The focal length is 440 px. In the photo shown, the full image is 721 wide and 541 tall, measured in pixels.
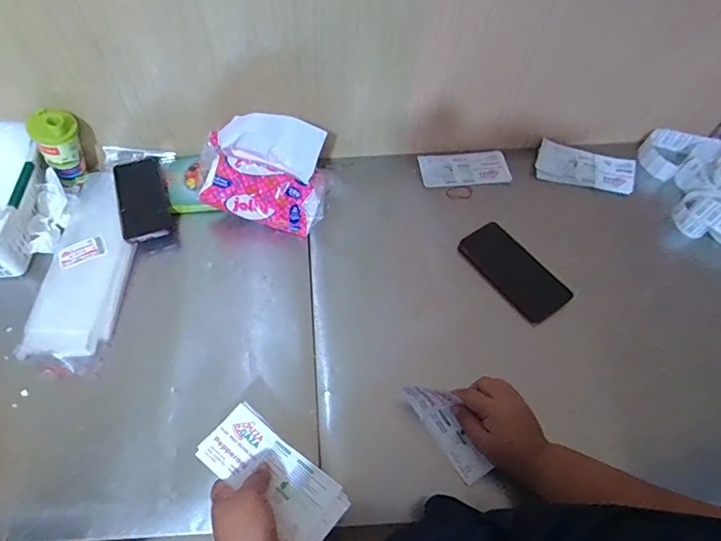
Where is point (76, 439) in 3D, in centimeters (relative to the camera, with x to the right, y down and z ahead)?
(-36.1, 21.5, 51.2)

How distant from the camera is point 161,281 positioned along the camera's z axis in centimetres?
64.5

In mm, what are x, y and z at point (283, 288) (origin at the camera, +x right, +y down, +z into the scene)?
(-121, 28, 664)

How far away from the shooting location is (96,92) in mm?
639

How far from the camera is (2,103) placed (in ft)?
2.059

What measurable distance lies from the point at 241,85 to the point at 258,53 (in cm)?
6.5

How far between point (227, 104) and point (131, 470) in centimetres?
56.1

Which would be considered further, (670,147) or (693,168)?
(670,147)

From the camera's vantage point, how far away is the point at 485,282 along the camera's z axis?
70.6 centimetres

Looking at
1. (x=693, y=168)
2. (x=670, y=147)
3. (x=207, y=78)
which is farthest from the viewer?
(x=670, y=147)

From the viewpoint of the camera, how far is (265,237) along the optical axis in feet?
2.337

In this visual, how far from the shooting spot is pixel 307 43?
0.630 meters

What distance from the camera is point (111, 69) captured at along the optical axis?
61.8cm

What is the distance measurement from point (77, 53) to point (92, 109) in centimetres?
9.2

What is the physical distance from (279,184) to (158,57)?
249 millimetres

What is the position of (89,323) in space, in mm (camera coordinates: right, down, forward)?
(-381, 75, 572)

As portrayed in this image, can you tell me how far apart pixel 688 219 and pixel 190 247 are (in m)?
0.786

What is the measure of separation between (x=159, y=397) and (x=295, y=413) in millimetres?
183

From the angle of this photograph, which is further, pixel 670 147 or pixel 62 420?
pixel 670 147

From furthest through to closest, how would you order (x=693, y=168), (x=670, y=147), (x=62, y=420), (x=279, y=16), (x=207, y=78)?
1. (x=670, y=147)
2. (x=693, y=168)
3. (x=207, y=78)
4. (x=279, y=16)
5. (x=62, y=420)

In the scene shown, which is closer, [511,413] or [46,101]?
[511,413]

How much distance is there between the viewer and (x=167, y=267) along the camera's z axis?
67.0 centimetres

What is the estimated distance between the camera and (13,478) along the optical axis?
0.483 m
